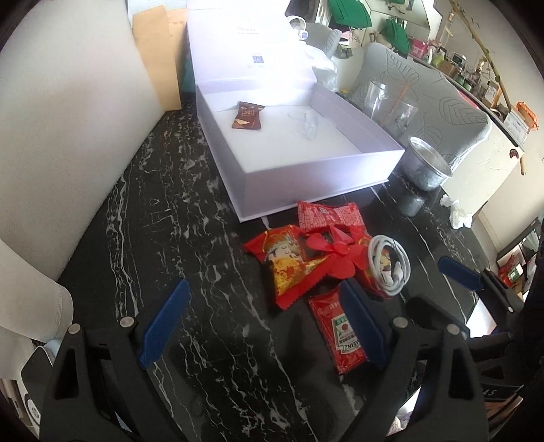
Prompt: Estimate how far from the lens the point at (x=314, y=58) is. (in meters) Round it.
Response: I'd say 0.33 meters.

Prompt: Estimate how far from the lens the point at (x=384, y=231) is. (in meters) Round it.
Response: I'd say 0.21 meters.

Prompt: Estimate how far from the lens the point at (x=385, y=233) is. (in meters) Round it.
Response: I'd say 0.21 meters.

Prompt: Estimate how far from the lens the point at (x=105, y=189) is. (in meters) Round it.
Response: I'd say 0.19 meters.

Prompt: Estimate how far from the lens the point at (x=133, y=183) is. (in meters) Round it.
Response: I'd say 0.21 meters.

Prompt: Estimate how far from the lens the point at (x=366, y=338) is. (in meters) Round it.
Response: I'd say 0.07 meters.

